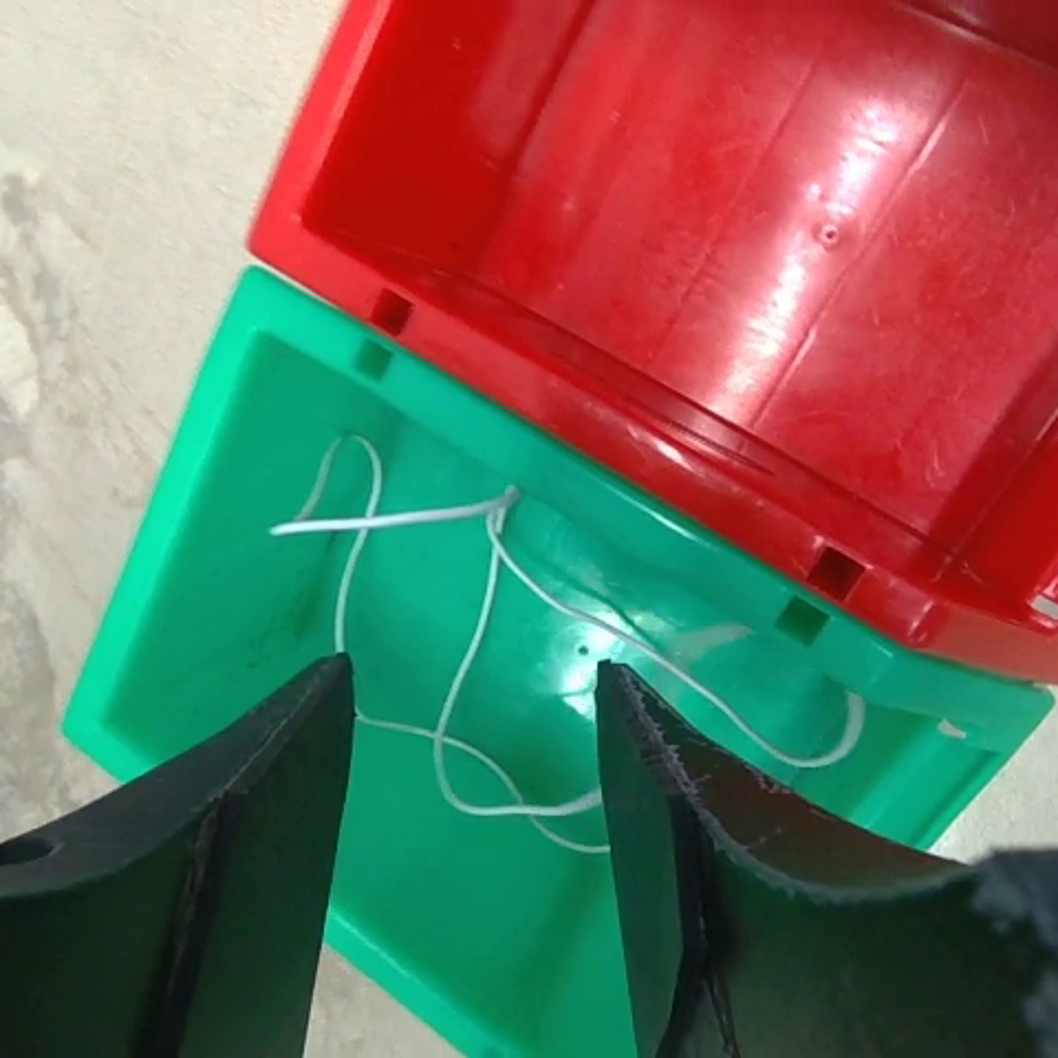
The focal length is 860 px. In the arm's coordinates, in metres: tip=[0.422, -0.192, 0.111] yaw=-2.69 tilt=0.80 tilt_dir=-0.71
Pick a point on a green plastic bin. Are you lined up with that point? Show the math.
Green plastic bin: pixel (483, 924)
Spot straight below the gripper: (610, 588)
Error right in the image ≈ -0.014 m
Error up in the image ≈ -0.071 m
Image right, in the arm's axes = (cos(yaw), sin(yaw)) = (cos(-2.69), sin(-2.69)) = (-0.900, -0.436)
Image up, in the arm's axes = (-sin(yaw), cos(yaw)) = (0.436, -0.900)
Move = error right * image right + error up * image up = -0.014 * (-0.900, -0.436) + (-0.071) * (0.436, -0.900) = (-0.018, 0.070) m
New position = tip + move = (0.422, -0.192) + (-0.018, 0.070) = (0.404, -0.122) m
Distance to move = sqrt((-0.018)^2 + 0.070^2) = 0.072 m
Lined up (within 0.02 m)? 0.072 >= 0.02, so no
